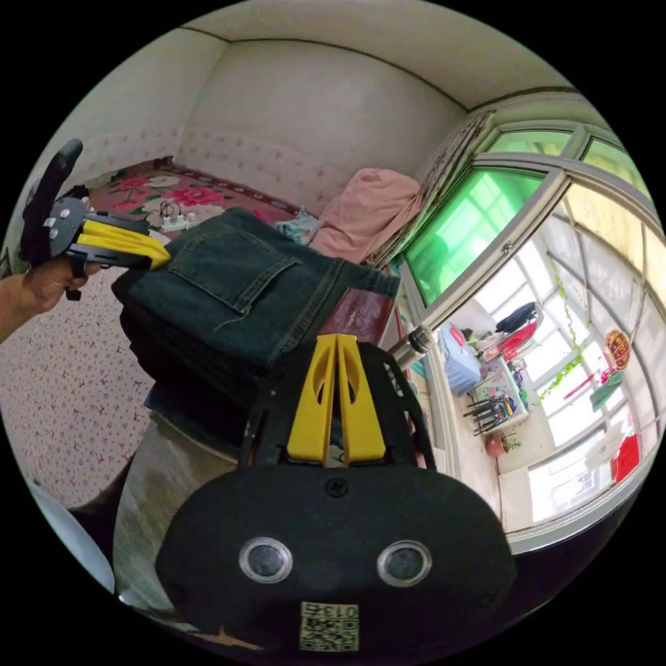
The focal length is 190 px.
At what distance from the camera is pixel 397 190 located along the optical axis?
1.150 metres

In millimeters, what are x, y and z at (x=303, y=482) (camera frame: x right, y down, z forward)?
(-9, 40, 45)

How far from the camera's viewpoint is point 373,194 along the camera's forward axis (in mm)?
1184

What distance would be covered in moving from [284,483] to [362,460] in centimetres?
2.7

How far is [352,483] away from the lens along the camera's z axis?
0.045 metres

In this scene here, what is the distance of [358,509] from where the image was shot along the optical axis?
0.039 m

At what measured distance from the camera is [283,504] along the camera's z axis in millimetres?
40

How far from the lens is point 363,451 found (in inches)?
2.36

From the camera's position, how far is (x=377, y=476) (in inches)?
1.83

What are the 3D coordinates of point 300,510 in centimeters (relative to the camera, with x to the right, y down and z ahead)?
(-0.9, 4.5, 3.8)

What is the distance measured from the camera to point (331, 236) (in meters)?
1.372

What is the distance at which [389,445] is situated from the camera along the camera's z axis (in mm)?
61

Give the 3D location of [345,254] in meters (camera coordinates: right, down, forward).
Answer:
(0.091, -0.637, 1.410)

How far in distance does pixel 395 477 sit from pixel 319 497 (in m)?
0.022
